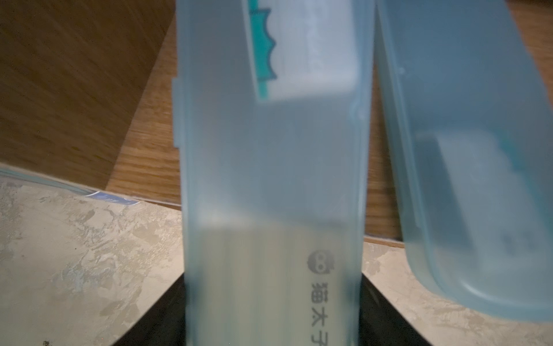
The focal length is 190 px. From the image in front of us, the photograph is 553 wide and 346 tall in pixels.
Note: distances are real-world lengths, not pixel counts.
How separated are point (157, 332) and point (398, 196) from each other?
116 millimetres

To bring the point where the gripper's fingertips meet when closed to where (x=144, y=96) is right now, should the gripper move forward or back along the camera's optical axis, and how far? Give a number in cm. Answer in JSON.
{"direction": "forward", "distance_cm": 2.7}

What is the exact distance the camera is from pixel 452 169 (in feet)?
0.304

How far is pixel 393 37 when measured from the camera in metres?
0.121

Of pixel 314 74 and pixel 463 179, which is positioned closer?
pixel 314 74

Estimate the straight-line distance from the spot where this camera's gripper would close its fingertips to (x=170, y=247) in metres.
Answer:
0.225

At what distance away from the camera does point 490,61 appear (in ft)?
0.361

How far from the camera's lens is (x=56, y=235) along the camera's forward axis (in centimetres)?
26.9

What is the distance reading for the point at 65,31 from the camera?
0.080m

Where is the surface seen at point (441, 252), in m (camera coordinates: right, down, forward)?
(0.073, 0.032, 0.084)

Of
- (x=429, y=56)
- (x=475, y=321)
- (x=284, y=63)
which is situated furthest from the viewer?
(x=475, y=321)

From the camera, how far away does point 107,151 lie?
0.105 meters

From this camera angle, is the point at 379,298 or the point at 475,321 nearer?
the point at 379,298

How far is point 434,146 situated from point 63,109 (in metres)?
0.172

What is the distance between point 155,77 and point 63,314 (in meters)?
0.315

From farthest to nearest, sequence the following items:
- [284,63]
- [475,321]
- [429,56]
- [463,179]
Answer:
[475,321] → [429,56] → [463,179] → [284,63]

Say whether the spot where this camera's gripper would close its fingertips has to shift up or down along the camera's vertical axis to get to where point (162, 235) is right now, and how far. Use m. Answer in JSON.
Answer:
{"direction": "down", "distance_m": 0.031}

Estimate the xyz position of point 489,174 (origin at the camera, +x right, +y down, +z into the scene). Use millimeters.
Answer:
(101, 1, 90)

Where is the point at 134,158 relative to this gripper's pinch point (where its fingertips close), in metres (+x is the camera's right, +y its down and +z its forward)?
(-0.082, -0.058, 0.018)

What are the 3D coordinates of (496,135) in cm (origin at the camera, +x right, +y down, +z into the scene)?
(11.1, -1.7, 9.6)

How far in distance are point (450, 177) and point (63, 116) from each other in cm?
17.7

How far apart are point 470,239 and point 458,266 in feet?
0.041

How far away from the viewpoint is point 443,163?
9.4 centimetres

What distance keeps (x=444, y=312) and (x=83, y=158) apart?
0.380 m

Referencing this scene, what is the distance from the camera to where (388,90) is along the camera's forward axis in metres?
0.115

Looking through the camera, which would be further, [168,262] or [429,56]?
[168,262]

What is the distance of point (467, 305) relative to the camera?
0.264 feet
